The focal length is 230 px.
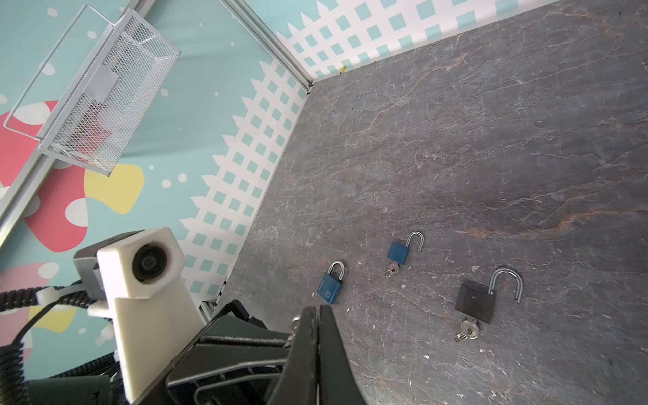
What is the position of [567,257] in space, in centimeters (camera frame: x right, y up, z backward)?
(24.4, -5.8, -22.2)

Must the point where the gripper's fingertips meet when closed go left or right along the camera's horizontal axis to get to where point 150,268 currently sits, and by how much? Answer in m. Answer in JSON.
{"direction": "left", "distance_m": 0.097}

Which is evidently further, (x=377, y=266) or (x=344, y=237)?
(x=344, y=237)

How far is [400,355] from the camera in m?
0.284

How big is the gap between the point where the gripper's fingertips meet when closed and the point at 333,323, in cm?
1.6

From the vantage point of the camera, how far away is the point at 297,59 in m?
0.726

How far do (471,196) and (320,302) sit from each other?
0.918ft

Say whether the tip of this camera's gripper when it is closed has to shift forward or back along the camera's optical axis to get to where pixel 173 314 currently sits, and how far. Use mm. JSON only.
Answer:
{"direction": "forward", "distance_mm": 53}

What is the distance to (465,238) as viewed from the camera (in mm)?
285

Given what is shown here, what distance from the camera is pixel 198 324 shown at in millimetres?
163

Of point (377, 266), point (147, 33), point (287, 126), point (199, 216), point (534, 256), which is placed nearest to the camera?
point (534, 256)

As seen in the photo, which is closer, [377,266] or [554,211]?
[554,211]

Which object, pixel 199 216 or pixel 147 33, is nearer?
pixel 147 33

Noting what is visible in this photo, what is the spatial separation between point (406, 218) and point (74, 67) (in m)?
0.676

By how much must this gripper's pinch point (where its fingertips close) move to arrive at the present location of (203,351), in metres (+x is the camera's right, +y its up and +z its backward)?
(-0.064, -0.032, -0.033)

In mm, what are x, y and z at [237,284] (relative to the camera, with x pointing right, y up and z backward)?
(-206, -216, -578)

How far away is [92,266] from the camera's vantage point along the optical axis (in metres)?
0.125

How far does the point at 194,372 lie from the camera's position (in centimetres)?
11.6

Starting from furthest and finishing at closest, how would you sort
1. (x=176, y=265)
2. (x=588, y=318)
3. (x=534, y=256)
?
(x=534, y=256), (x=588, y=318), (x=176, y=265)

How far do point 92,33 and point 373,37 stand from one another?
592mm

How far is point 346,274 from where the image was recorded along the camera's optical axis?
14.93 inches

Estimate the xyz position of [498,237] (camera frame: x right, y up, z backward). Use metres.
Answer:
(0.210, -0.048, -0.263)

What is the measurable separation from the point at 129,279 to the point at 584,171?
40.0 centimetres

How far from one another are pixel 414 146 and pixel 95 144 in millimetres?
533

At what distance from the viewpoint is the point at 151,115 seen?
534mm

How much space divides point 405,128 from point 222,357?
0.408 metres

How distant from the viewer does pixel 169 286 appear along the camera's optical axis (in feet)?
0.479
